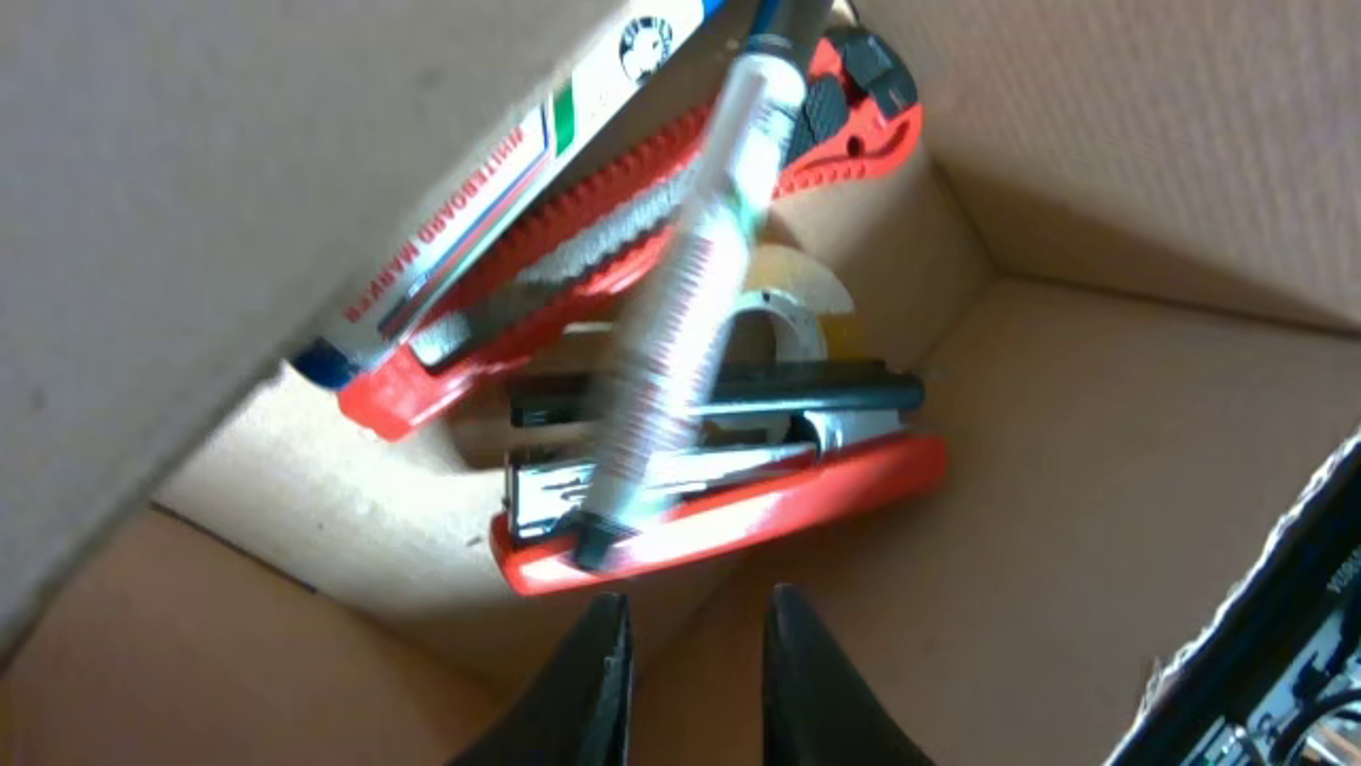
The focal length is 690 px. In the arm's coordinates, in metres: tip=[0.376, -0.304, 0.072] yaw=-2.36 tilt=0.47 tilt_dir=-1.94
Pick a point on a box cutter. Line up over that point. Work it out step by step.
Box cutter: pixel (811, 456)
Going straight down, the gripper lands at: (606, 533)
Error right in the image: about 0.048 m
Error up in the image: about 0.004 m
Image right, in the arm's axes = (cos(yaw), sin(yaw)) = (cos(-2.36), sin(-2.36)) = (-0.710, -0.704)
Image up, in the arm's axes = (-sin(yaw), cos(yaw)) = (0.704, -0.710)
Move = error right * image right + error up * image up = 0.048 * (-0.710, -0.704) + 0.004 * (0.704, -0.710) = (-0.031, -0.037) m
Goal = tip + move = (0.376, -0.304) + (-0.031, -0.037) = (0.345, -0.341) m
Length of the move = sqrt((-0.031)^2 + (-0.037)^2) = 0.048 m
Lined up to begin with (within 0.02 m)? 0.048 >= 0.02, so no
